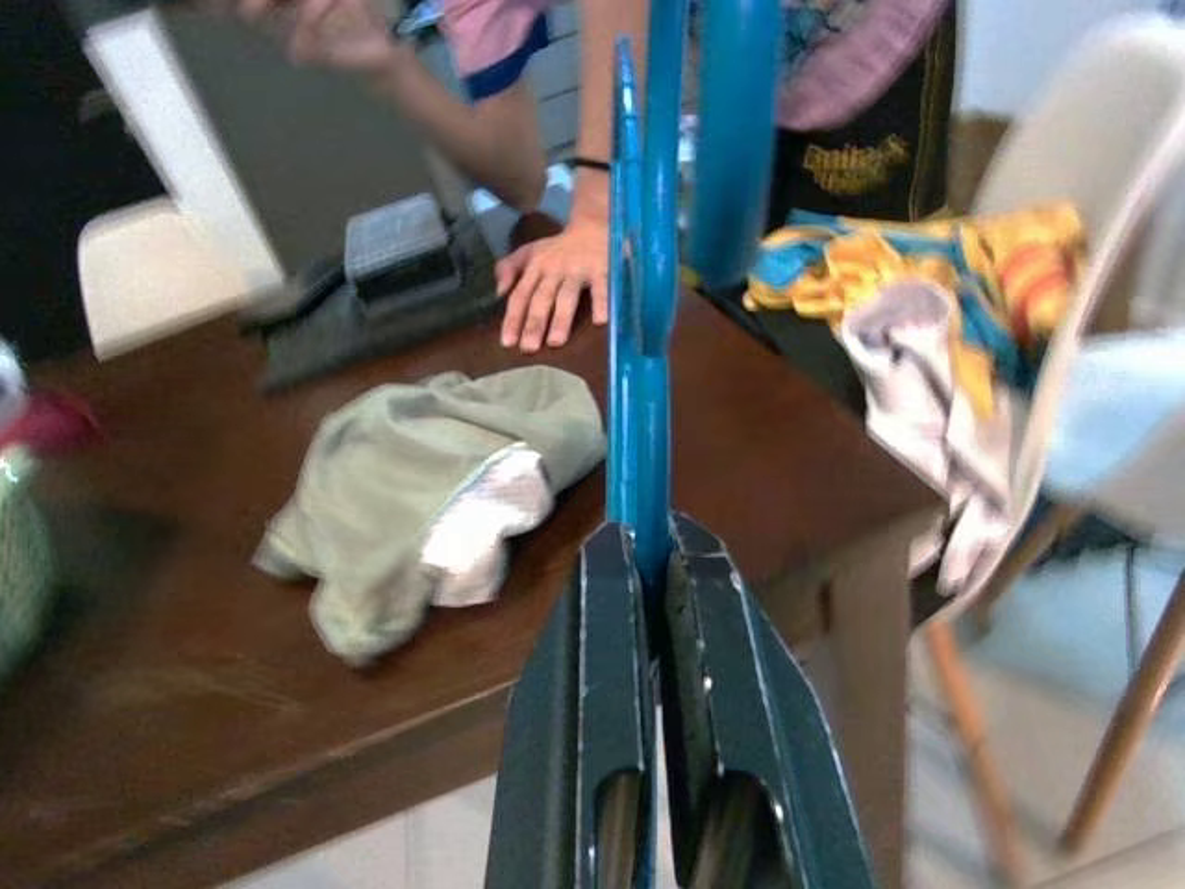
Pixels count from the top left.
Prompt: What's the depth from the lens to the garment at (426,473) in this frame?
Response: 34.1 cm

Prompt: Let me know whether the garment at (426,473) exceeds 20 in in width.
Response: nope

